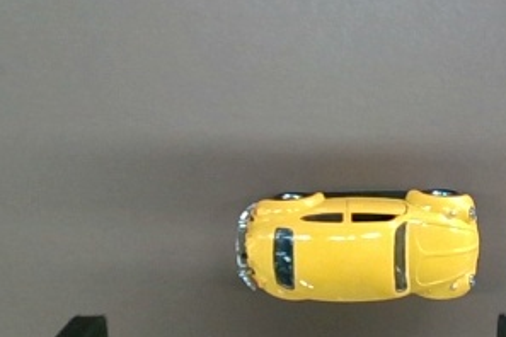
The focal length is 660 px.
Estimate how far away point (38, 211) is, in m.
0.314
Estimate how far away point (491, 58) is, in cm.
30.8
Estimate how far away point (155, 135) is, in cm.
31.1
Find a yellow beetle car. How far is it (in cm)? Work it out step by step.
Location: (362, 245)
Endpoints: (356, 193), (358, 300)
Apparent size = sqrt((358 - 356)**2 + (300 - 193)**2) = 107 px
True size ~ 4.6 cm
Depth = focal length * true size / apparent size = 660 * 4.6 / 107 = 28.4 cm
